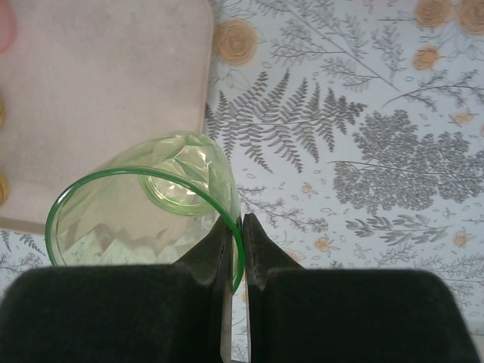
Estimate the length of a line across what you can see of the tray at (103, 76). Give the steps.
Real size ≈ 20.5 cm
Edge pixels: (6, 116), (203, 116)
Apparent size = 203 - 6 = 197 px
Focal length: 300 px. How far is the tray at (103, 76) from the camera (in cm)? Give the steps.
Distance = focal length * real size / apparent size = 300 * 20.5 / 197 = 31.2 cm
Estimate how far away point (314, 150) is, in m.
0.298
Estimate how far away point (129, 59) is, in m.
0.282
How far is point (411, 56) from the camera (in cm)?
26.9
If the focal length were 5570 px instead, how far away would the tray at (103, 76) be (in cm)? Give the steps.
Distance = focal length * real size / apparent size = 5570 * 20.5 / 197 = 579.6 cm
